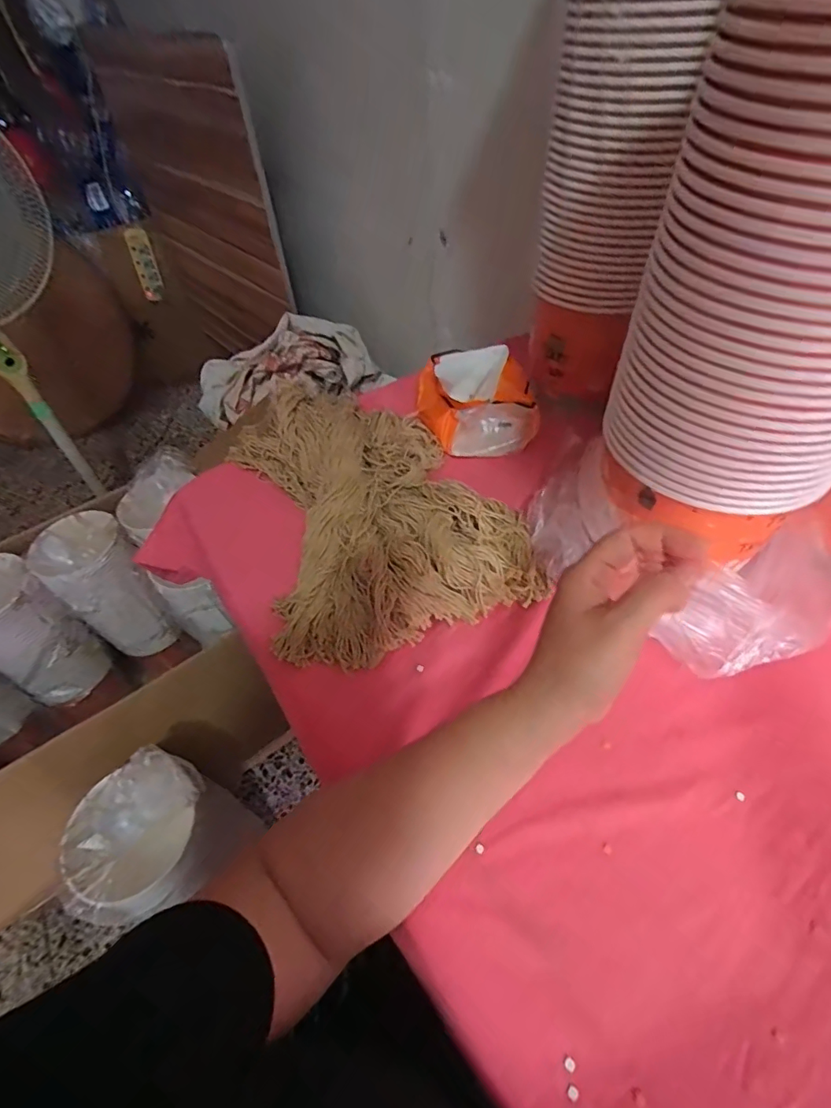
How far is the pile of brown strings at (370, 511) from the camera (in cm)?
51.6
